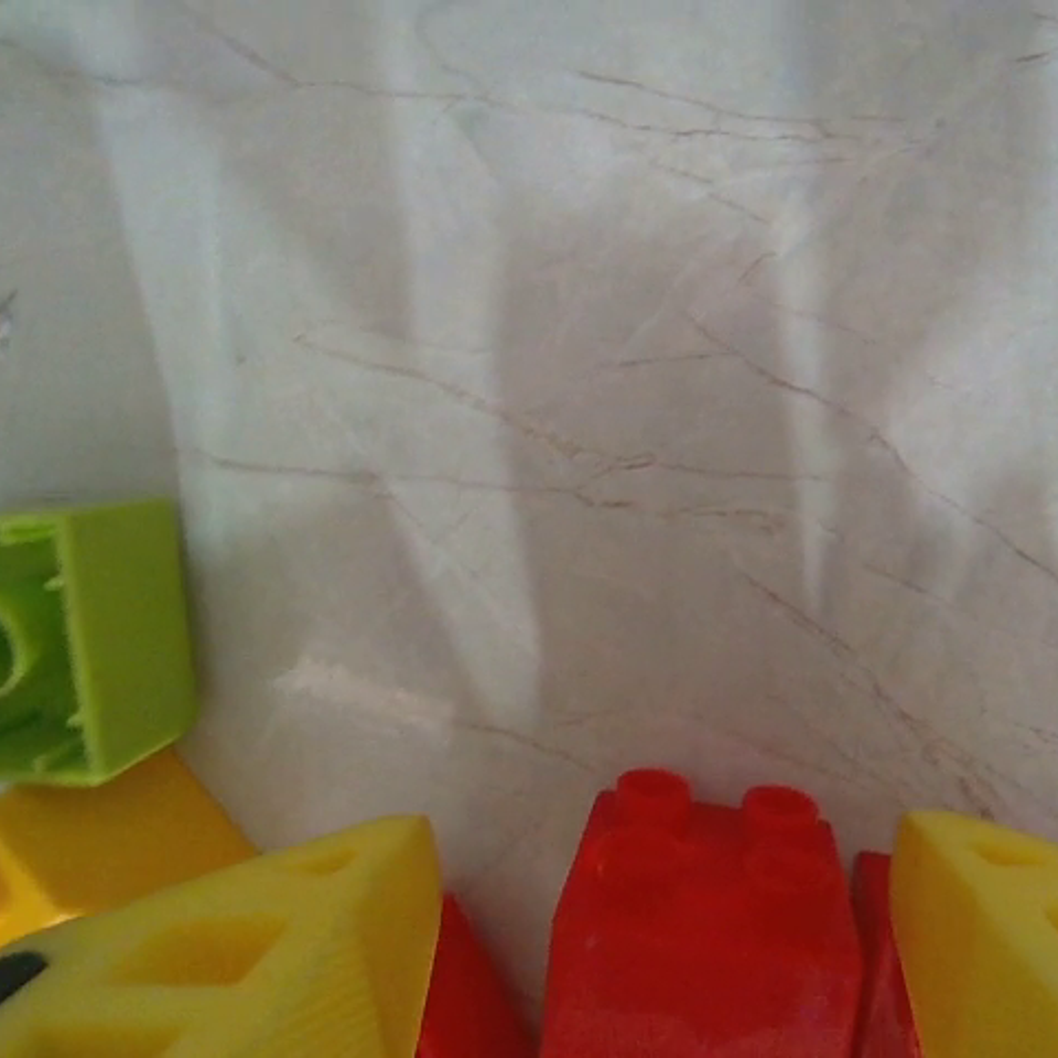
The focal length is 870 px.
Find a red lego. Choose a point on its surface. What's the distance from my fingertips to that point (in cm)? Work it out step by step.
Where the fingertips would meet: pixel (662, 858), depth ≈ 9.3 cm
Red lego: pixel (706, 937), depth ≈ 8.7 cm
Forward = object depth - fingertip depth = 8.7 - 9.3 = -0.6 cm
Right of the fingertips ≈ 0.4 cm
Down from the fingertips ≈ 0.6 cm
Total distance = √(forward² + right² + down²) = √((-0.6)² + 0.4² + 0.6²) = 0.9 cm
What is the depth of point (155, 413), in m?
0.12
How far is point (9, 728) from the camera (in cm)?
10.4
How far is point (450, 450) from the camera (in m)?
0.11
